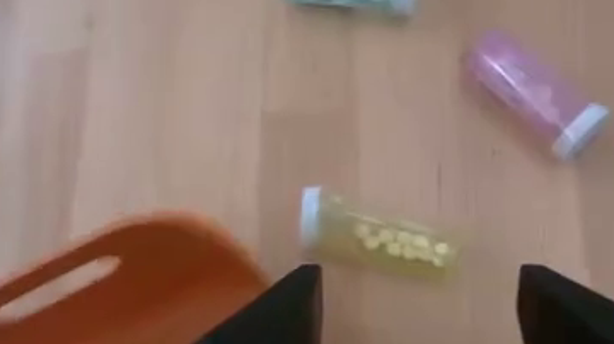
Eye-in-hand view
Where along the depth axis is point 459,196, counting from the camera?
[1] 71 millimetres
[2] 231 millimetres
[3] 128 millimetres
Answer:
2
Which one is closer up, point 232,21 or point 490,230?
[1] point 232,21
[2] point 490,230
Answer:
2
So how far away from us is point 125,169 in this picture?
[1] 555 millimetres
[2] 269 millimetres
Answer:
2
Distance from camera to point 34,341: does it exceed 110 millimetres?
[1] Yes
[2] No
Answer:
1
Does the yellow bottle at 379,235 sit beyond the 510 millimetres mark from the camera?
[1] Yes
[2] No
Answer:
2
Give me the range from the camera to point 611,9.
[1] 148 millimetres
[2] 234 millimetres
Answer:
2
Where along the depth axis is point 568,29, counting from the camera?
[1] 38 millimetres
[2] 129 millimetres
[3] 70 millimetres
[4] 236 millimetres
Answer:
4
